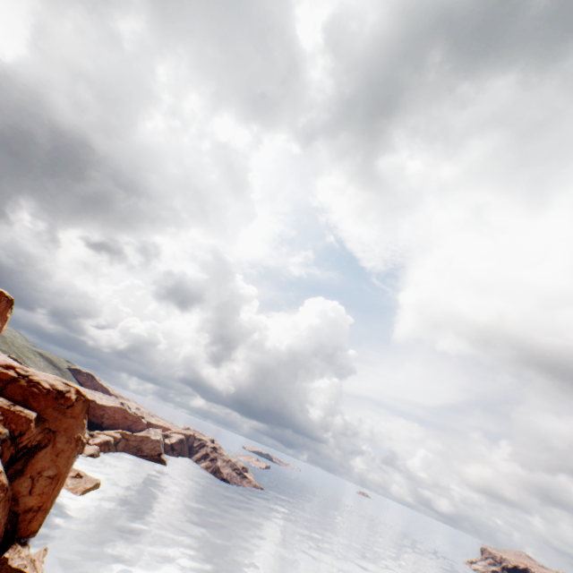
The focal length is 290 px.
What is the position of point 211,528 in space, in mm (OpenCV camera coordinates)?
(-18037, 58432, 69125)

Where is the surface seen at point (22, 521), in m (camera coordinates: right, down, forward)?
(-36.93, 32.92, 40.12)

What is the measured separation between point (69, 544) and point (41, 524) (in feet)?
17.0

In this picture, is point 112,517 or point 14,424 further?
point 112,517

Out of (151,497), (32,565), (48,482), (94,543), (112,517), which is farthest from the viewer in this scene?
(151,497)

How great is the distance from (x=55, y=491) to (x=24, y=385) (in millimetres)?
16968

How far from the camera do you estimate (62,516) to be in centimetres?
4975

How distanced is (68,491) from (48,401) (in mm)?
30171

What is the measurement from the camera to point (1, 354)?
44.0m

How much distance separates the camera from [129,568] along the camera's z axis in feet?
142

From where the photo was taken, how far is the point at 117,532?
169 ft

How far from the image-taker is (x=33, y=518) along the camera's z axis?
136 ft

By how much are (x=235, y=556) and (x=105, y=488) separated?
1347 inches

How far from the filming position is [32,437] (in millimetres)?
40219

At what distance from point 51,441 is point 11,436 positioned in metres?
7.37

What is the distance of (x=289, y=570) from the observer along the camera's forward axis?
63781 mm

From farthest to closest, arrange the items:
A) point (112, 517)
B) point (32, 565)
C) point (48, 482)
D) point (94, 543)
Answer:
point (112, 517)
point (94, 543)
point (48, 482)
point (32, 565)

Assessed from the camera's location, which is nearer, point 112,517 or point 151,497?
point 112,517

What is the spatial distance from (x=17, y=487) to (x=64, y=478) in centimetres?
690

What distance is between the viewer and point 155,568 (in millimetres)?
45875

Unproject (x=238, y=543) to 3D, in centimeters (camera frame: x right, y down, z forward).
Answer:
(-1125, 6027, 6731)

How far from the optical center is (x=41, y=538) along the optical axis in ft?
138

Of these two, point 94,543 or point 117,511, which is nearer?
point 94,543
